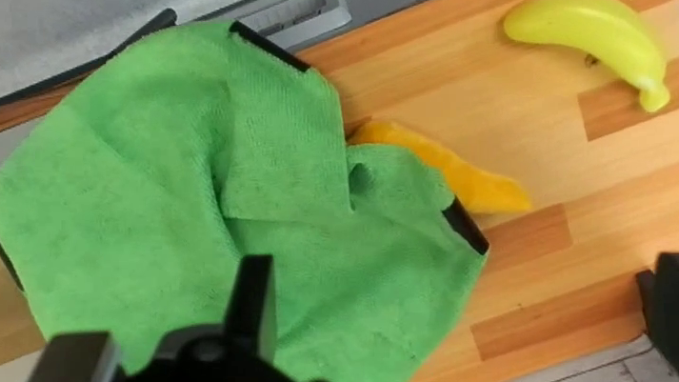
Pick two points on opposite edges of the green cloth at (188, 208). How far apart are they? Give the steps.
Actual size: about 27.5 cm
Edges: (54, 107), (411, 377)
Apparent size = sqrt((411 - 54)^2 + (377 - 107)^2) = 448 px
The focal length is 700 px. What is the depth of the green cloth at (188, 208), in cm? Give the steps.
Distance = focal length * actual size / apparent size = 700 * 27.5 / 448 = 43.0 cm
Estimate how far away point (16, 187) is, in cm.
39.6
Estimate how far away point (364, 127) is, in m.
0.39
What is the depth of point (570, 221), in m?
0.42
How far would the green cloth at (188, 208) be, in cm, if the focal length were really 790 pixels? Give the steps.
Distance = focal length * actual size / apparent size = 790 * 27.5 / 448 = 48.5 cm
